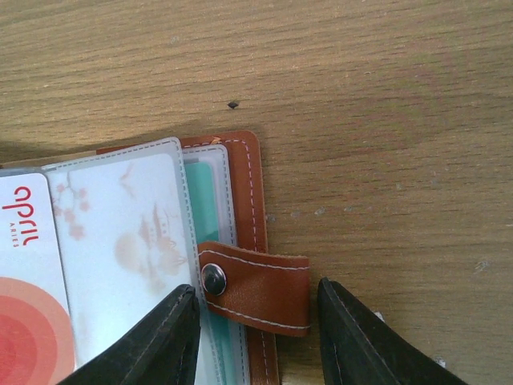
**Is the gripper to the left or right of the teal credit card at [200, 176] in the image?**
Right.

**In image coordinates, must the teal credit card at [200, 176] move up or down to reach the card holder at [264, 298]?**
Down.

